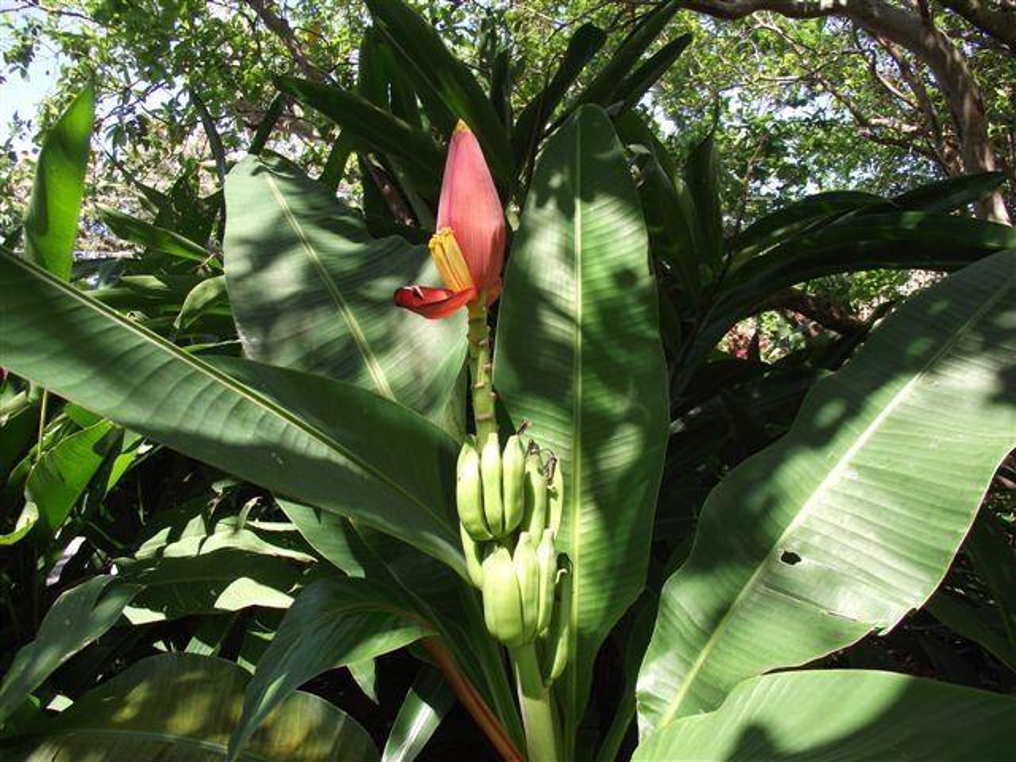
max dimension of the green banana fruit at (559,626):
4 inches
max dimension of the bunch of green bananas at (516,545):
7 inches
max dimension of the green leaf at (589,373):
19 inches
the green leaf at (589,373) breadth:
5 inches
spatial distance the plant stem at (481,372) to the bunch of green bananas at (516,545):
5 inches
